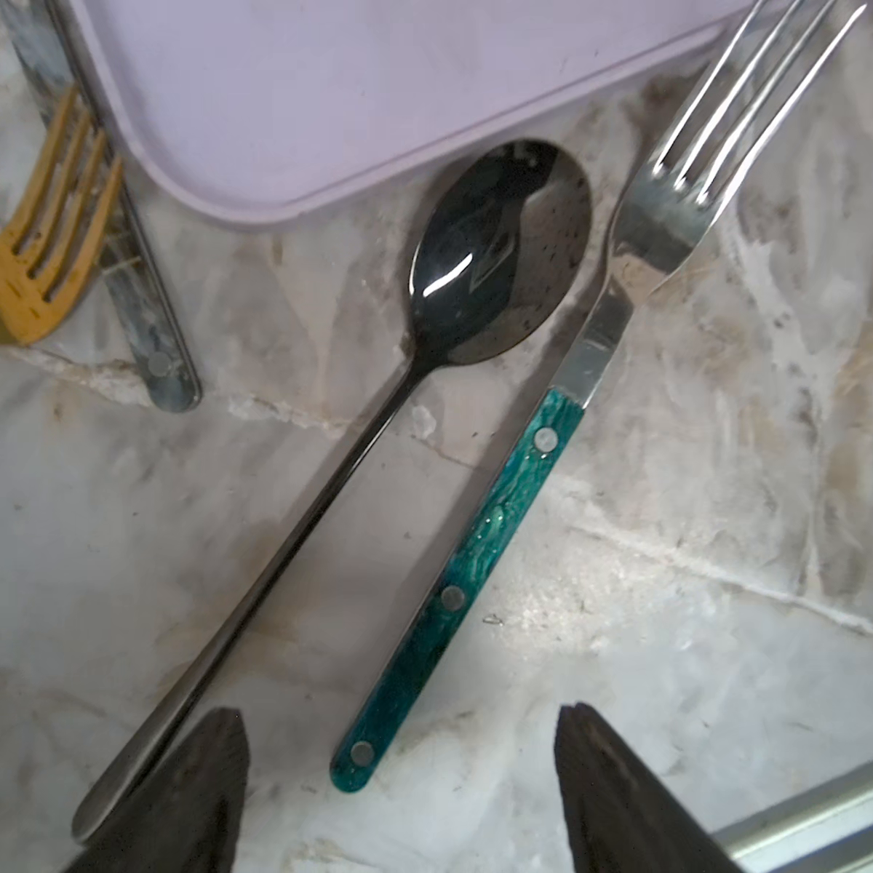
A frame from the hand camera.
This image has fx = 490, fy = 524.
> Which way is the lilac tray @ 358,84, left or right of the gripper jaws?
left
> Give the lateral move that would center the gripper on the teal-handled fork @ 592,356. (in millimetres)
51 millimetres to the right
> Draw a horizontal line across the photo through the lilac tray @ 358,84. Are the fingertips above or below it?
below
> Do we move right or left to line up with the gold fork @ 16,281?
left
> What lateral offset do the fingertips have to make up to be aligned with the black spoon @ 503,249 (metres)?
0.025 metres to the right
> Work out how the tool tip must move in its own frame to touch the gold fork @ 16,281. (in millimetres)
102 millimetres to the left, 68 millimetres up and 72 millimetres forward
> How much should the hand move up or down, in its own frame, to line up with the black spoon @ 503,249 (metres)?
0.075 metres up
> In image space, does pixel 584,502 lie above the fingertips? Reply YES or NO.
YES
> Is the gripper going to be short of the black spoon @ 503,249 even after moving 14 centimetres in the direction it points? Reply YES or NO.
NO
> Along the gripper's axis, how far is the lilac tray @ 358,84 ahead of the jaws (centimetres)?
approximately 9.8 centimetres
